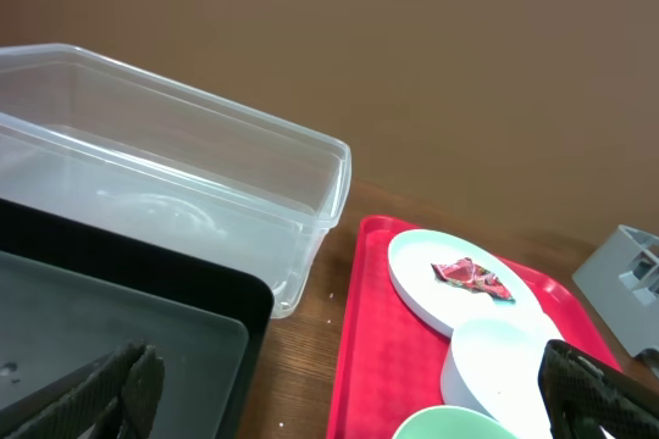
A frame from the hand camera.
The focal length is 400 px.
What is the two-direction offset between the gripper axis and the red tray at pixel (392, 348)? right 3.5 cm and down 17.3 cm
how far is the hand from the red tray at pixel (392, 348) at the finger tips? 25.5 cm
